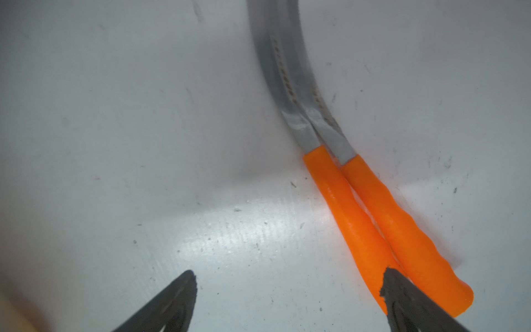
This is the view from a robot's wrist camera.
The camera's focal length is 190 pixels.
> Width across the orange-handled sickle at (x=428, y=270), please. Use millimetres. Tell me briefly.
It measures about 21 millimetres.
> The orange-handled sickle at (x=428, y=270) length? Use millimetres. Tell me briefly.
Around 124 millimetres long.
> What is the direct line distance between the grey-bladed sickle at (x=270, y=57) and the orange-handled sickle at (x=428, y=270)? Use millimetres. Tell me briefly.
157 millimetres or so.
